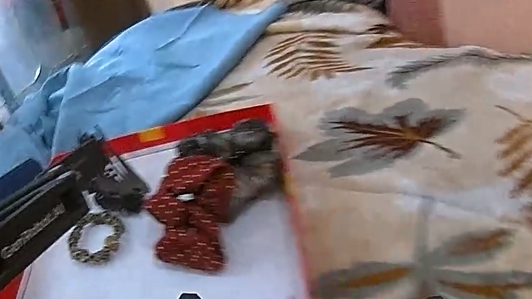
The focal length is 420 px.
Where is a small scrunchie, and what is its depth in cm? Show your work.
Location: (190, 200)
Edges: (180, 265), (194, 155)
Apparent size = √((194 − 180)² + (265 − 155)²) = 111 px
Actual size ≈ 8.5 cm
Depth = focal length × actual size ÷ apparent size = 420 × 8.5 ÷ 111 = 32.2 cm
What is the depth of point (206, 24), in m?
0.69
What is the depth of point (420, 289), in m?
0.27
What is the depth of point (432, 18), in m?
0.58
